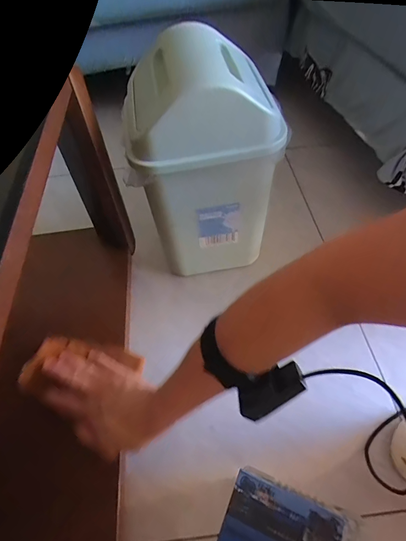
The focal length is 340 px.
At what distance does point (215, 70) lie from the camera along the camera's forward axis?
437 millimetres

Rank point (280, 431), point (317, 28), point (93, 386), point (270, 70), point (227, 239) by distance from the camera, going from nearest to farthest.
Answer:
point (93, 386) < point (280, 431) < point (227, 239) < point (317, 28) < point (270, 70)

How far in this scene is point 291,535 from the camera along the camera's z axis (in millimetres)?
377

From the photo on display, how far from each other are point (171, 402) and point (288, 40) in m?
0.967

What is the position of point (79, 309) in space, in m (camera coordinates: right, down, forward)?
(-0.269, 0.086, 0.749)

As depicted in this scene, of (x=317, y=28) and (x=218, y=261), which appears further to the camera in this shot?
(x=317, y=28)

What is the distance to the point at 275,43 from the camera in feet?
3.282

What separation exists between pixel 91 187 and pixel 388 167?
0.513 meters

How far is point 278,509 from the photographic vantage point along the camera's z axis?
0.392 metres

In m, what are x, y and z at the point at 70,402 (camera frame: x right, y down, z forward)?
(-0.164, 0.163, 0.424)

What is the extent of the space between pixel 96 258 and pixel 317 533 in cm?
58.1

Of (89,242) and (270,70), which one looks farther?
(270,70)

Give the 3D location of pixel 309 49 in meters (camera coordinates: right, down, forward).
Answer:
(0.258, -0.537, 0.833)

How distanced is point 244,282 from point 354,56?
0.495 m

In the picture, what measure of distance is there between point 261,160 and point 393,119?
334 mm

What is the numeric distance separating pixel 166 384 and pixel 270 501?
18.8 cm

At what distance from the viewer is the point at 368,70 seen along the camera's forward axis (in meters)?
0.667

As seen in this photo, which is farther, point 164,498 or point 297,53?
point 297,53

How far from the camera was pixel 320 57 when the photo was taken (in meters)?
0.795

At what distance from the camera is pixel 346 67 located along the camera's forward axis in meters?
0.714

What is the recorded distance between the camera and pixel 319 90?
0.857m

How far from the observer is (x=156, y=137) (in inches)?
17.41

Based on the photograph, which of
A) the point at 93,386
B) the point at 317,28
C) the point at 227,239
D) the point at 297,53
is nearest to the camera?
the point at 93,386
